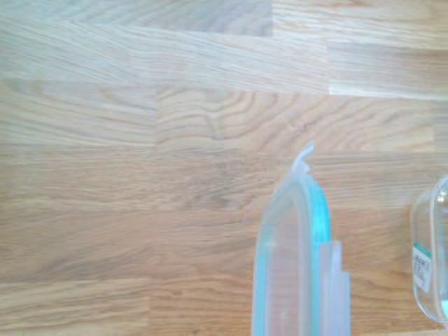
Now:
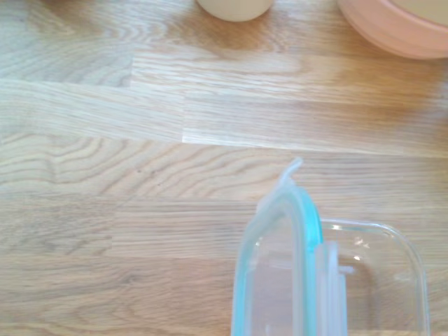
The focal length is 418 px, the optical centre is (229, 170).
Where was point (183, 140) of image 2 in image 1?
[330, 92]
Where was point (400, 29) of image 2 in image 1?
out of view
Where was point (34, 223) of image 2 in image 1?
[204, 179]
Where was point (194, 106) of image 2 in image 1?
[336, 55]
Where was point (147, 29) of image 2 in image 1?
out of view
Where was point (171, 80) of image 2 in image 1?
[312, 28]
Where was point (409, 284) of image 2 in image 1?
out of view
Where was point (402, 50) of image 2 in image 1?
out of view
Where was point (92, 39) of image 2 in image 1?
out of view
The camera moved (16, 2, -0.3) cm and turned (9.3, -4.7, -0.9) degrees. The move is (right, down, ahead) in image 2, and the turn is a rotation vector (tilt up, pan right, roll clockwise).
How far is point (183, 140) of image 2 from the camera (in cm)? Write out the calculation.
In image 1: (330, 92)
Lens distortion: small
With the camera's turn undone = (330, 92) rotated by (-9.3, 4.7, 0.9) degrees = (366, 162)
Disparity in x = 366 - 183 = 183 px
Pixels from centre = 366 - 229 = 137 px
Depth = (focal length * move right - pixels from centre * move ahead) / disparity = (418 * 16 - 137 * (-0.3)) / 183 = (6688 - (-41.1)) / 183 = 6729.1 / 183 = 36.8 cm
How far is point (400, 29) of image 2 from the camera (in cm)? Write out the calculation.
In image 1: out of view, so can't triangulate
Estimated depth: about 35.6 cm
